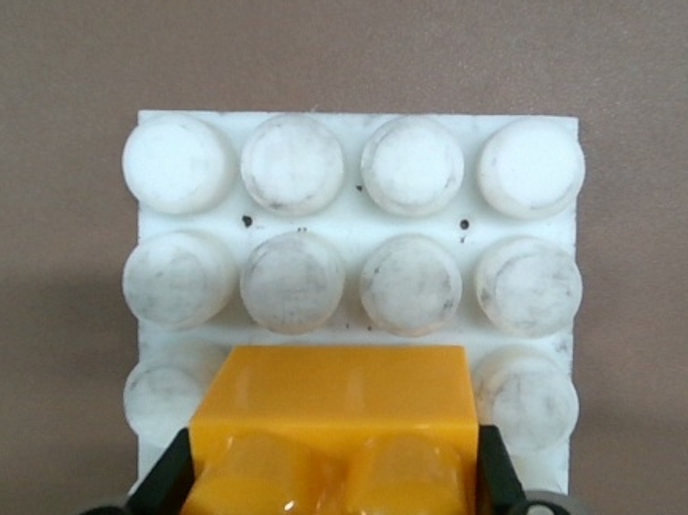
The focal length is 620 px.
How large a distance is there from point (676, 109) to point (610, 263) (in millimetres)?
49

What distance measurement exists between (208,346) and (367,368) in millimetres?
52

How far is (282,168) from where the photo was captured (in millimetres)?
163

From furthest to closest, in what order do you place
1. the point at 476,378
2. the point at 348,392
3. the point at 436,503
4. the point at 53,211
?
the point at 53,211 → the point at 476,378 → the point at 348,392 → the point at 436,503

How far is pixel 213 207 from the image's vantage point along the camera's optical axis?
0.588 ft

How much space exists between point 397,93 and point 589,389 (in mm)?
105

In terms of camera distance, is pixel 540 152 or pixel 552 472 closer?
pixel 540 152

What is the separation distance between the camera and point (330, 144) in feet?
0.530

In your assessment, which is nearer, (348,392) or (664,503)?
(348,392)

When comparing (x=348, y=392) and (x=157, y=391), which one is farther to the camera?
(x=157, y=391)

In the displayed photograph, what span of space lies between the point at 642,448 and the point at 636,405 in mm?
13

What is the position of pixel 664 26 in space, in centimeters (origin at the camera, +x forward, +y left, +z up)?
(17.1, -9.4, 6.8)

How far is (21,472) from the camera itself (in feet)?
0.655

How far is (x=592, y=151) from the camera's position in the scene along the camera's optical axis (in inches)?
6.95

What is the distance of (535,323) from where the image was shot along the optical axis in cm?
15.5

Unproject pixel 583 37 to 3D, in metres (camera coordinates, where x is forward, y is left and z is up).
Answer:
(0.173, -0.070, 0.064)

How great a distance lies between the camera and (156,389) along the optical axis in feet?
0.572

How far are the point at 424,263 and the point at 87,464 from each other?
0.404ft

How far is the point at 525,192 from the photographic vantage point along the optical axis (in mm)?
153

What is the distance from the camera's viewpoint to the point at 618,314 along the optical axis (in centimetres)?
18.1

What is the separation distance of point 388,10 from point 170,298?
10.3 centimetres

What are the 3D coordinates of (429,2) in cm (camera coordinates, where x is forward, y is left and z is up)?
(17.6, -2.5, 7.5)

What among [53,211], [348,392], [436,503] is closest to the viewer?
[436,503]
